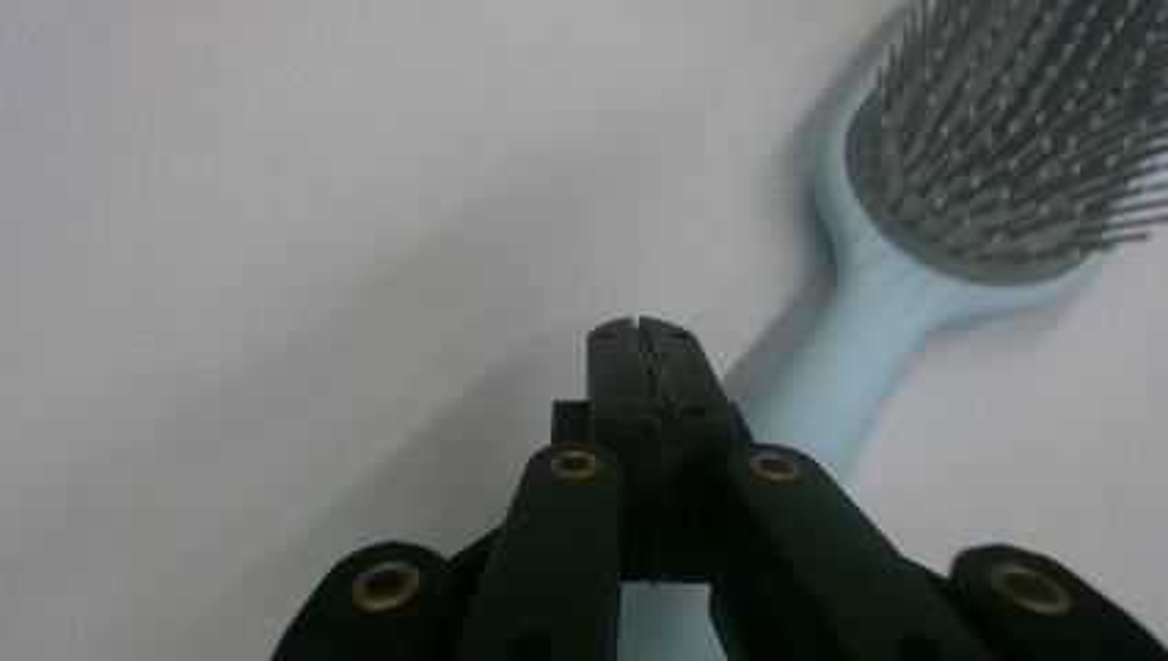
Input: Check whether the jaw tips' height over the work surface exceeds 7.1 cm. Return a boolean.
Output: False
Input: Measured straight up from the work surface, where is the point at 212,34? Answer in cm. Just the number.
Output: 0.0
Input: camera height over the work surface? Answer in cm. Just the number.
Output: 14.7
